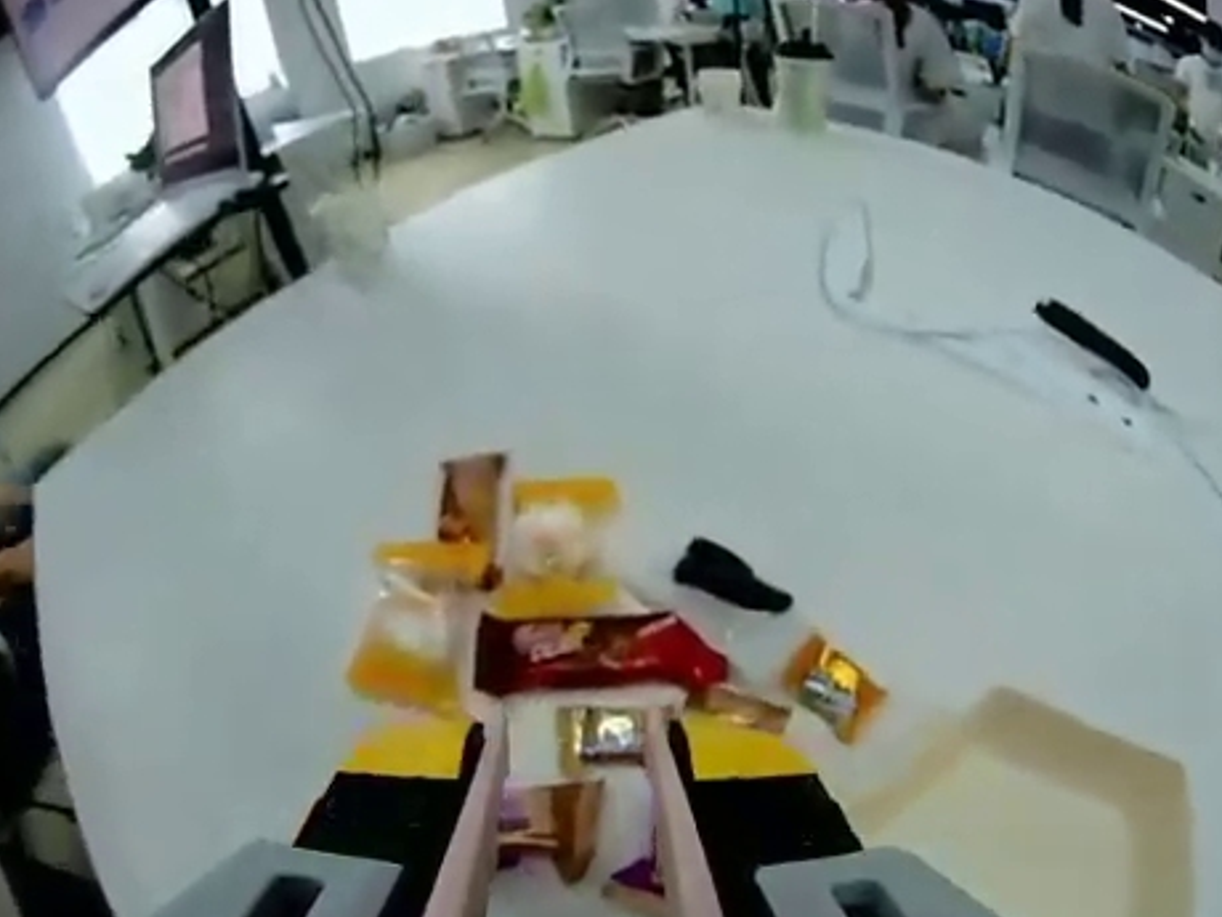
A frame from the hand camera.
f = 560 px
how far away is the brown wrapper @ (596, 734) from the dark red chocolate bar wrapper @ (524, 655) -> 1.6 in
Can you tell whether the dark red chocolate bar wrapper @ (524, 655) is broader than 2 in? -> no
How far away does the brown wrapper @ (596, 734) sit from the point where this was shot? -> 7.5 in
